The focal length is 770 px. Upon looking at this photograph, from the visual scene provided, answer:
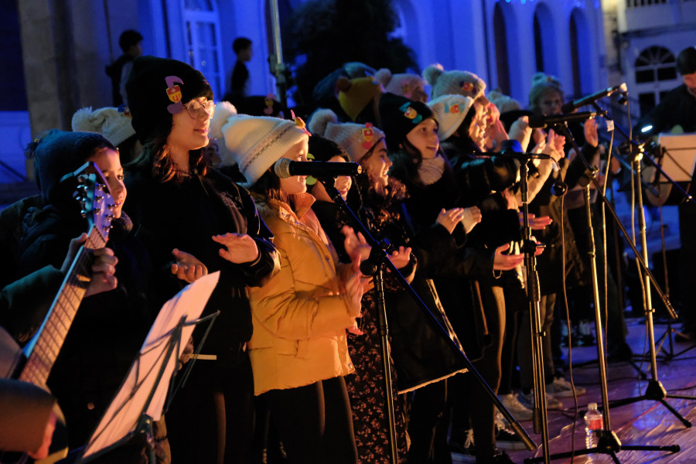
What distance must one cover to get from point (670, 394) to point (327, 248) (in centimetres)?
307

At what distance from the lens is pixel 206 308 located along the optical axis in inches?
103

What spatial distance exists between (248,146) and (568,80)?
1860 cm

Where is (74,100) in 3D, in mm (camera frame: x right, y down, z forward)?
(-2470, -1184, 6984)

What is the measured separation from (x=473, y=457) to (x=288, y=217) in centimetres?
190

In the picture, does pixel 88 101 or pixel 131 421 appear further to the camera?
pixel 88 101

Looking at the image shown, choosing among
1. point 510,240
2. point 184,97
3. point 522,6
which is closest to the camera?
point 184,97

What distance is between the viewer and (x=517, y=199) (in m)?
4.41

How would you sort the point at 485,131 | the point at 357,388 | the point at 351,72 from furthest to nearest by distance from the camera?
1. the point at 351,72
2. the point at 485,131
3. the point at 357,388

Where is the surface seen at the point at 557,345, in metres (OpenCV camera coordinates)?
(1.65, 0.89, 6.09)

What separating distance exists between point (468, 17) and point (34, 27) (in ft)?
34.3

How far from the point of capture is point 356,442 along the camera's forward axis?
10.2 ft

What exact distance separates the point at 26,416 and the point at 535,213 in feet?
13.4

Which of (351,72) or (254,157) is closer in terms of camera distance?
(254,157)

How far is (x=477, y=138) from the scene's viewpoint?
440cm

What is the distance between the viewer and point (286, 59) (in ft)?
36.8

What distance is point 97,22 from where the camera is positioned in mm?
6992

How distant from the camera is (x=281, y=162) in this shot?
2543 mm

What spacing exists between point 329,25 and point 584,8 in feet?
44.2

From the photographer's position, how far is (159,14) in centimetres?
923

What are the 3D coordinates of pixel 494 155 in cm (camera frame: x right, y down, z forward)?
(69, -36, 366)

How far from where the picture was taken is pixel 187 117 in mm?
2674

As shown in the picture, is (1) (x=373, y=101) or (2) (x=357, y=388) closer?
(2) (x=357, y=388)
